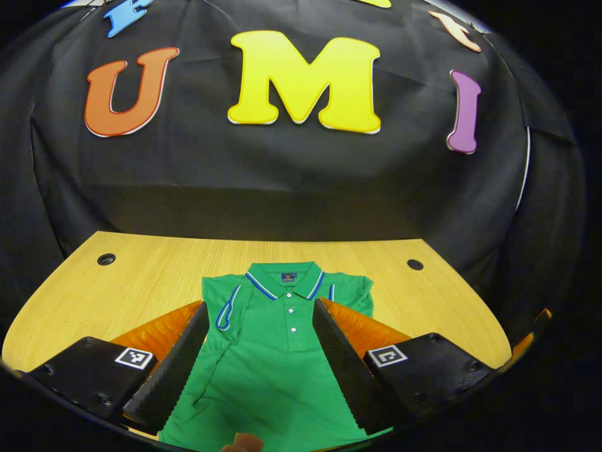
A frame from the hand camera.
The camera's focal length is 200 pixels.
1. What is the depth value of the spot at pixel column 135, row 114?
26.0 centimetres.
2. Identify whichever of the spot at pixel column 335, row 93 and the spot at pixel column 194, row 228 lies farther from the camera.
The spot at pixel column 194, row 228 sits farther back.
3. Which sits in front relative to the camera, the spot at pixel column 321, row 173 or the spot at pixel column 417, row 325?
Looks like the spot at pixel column 417, row 325.
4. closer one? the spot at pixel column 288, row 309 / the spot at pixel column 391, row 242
Should be the spot at pixel column 288, row 309.
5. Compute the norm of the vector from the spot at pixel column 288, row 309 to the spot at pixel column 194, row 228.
Looks like 32.6 centimetres.
